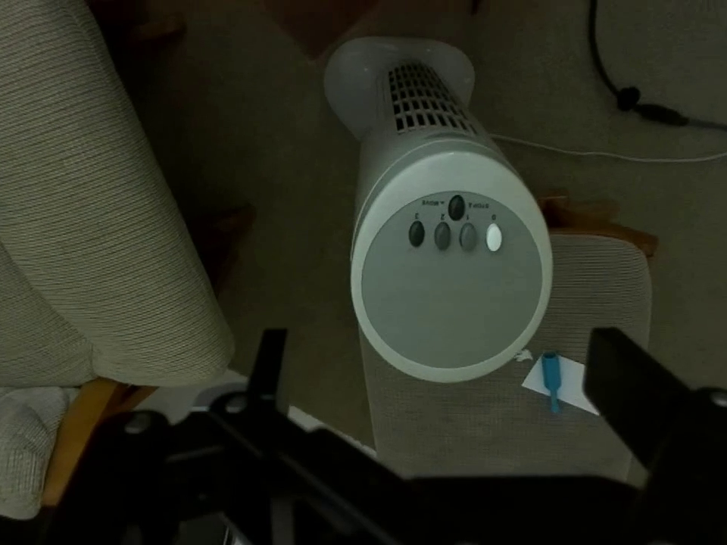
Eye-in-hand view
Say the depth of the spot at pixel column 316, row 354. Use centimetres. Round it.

138

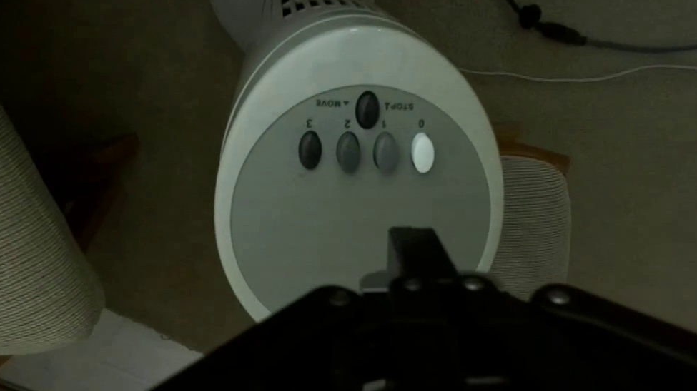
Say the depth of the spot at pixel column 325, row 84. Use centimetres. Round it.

24

